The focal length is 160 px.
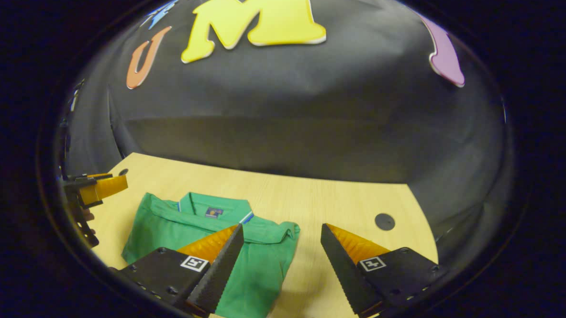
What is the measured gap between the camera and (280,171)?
408 millimetres

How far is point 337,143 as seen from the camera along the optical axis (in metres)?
0.325

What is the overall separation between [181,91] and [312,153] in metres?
0.382

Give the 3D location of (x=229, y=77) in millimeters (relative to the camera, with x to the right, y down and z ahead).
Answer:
(-112, -195, 266)

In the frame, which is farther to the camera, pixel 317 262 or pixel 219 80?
pixel 219 80

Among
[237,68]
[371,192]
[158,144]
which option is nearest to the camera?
[237,68]

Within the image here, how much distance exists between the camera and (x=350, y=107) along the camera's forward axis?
26.6cm

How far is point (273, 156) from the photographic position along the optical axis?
37.6 centimetres

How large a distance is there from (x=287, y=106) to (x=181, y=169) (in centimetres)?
38.4

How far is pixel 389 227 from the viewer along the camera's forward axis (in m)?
0.241

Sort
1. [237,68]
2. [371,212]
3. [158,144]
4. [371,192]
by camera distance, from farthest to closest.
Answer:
1. [158,144]
2. [371,192]
3. [371,212]
4. [237,68]

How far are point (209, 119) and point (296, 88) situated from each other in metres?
0.221

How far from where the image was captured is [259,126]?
12.90 inches

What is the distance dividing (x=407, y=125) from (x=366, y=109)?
0.120 m

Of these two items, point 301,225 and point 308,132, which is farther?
point 308,132

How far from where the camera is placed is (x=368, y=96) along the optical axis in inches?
9.56

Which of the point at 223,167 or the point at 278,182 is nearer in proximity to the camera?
the point at 278,182

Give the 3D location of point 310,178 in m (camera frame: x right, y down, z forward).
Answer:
(0.075, 0.058, 0.407)

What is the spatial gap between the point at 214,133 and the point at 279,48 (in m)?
0.273

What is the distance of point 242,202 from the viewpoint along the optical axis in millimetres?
310

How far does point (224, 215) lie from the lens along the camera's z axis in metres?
0.272

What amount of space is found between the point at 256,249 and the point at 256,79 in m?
0.353

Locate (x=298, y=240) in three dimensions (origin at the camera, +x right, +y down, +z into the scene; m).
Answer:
(0.028, 0.164, 0.238)
